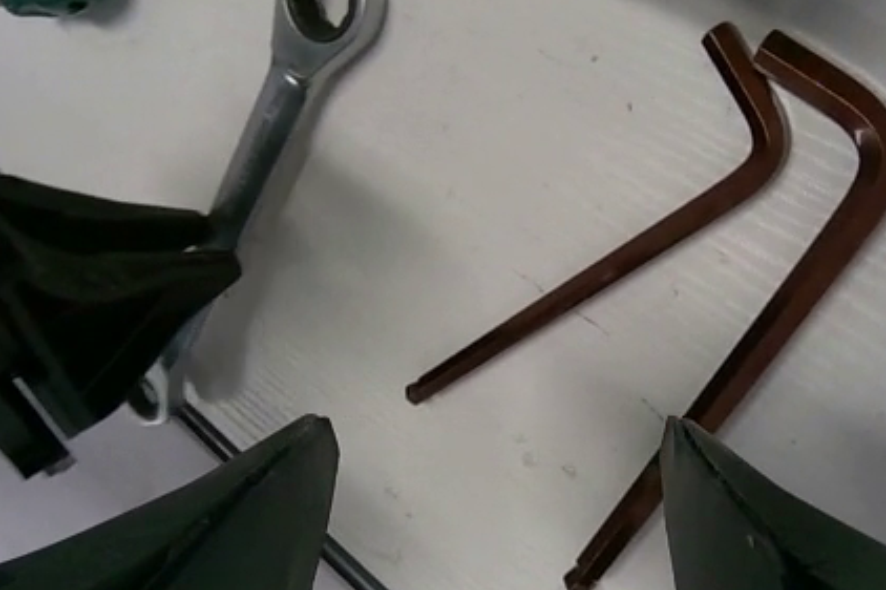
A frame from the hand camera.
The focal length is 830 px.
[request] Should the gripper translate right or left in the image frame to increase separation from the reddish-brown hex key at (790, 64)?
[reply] left
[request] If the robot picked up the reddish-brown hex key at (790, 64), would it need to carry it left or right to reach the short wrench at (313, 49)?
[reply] left
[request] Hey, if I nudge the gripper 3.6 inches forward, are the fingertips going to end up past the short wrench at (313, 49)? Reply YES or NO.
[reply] NO
